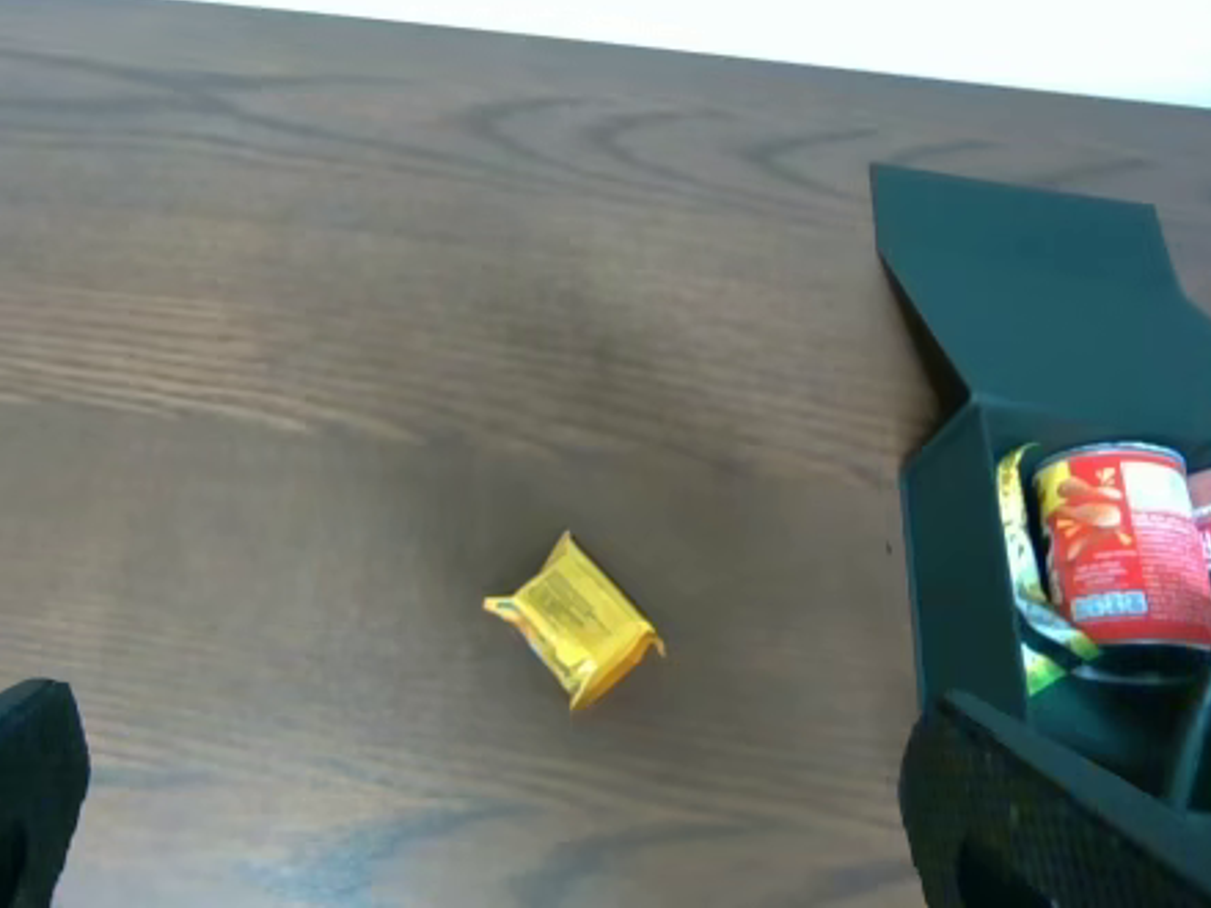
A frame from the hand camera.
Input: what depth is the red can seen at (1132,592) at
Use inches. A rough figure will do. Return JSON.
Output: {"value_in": 16}
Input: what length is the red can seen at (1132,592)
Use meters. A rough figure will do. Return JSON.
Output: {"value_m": 0.10}
